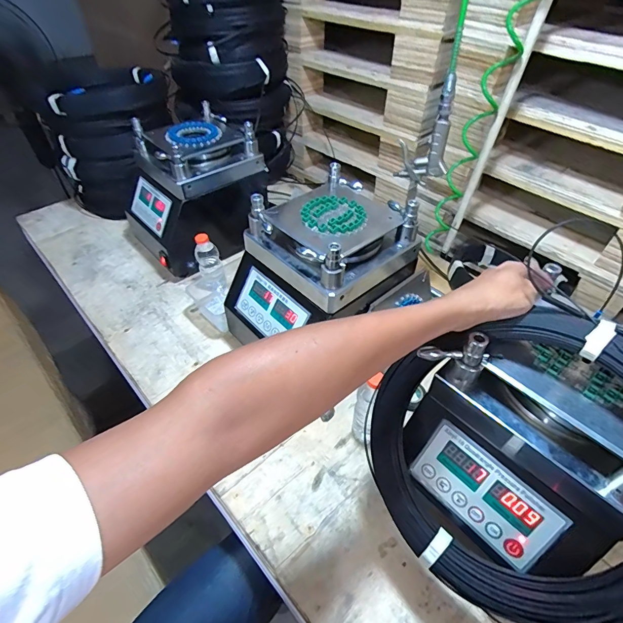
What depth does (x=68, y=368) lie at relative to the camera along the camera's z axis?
1.76 m

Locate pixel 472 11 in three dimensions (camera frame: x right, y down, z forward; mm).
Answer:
(320, -597, 753)

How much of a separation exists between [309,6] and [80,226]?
89.1 centimetres

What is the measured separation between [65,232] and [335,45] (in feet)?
3.29

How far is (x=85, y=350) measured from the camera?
1766 millimetres

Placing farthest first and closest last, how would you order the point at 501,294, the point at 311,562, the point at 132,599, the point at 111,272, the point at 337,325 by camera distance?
the point at 111,272
the point at 132,599
the point at 311,562
the point at 501,294
the point at 337,325

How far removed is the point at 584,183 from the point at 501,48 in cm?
33.1

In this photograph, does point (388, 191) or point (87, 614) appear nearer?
point (87, 614)

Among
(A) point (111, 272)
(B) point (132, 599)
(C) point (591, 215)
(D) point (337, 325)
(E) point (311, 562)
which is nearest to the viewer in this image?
(D) point (337, 325)

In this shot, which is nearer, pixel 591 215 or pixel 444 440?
pixel 444 440

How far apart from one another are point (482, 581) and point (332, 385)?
0.29 m

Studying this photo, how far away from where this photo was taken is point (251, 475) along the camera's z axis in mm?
592

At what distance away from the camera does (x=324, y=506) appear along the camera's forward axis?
56.1cm

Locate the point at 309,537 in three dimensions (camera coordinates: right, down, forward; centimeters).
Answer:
(-0.2, 31.8, 53.3)

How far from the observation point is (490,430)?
523mm

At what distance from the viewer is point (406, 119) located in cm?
100.5

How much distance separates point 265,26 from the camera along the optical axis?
38.68 inches

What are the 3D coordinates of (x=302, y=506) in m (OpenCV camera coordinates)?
(-0.013, 0.289, 0.561)

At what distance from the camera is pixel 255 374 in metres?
0.26

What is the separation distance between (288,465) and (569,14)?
4.360 ft

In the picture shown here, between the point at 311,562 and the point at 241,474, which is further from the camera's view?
the point at 241,474

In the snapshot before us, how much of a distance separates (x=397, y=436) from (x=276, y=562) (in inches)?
9.66

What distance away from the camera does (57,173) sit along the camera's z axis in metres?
1.84
